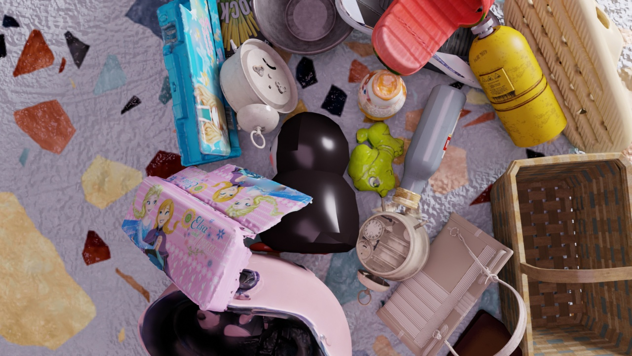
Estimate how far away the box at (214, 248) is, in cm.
51.5
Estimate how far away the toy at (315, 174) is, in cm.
58.1
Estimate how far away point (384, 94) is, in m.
0.555
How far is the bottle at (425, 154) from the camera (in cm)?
60.2
